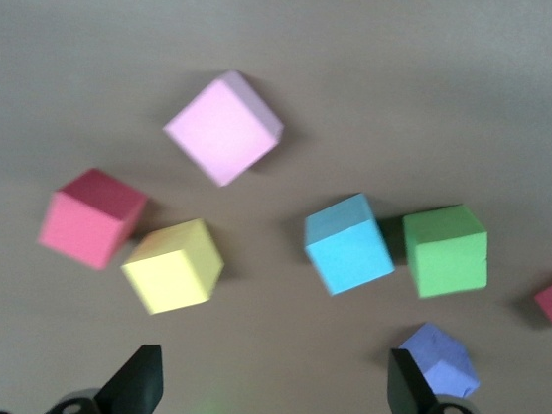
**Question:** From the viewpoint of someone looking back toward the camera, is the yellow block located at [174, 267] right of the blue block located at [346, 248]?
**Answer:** Yes

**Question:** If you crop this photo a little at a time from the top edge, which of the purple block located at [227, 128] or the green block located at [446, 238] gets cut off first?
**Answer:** The purple block

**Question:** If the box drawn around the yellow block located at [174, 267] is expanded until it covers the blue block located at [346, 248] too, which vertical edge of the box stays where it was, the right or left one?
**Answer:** Left

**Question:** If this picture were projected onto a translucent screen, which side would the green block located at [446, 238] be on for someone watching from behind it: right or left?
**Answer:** Left

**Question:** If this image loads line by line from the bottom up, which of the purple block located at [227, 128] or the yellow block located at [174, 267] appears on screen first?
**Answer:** The yellow block

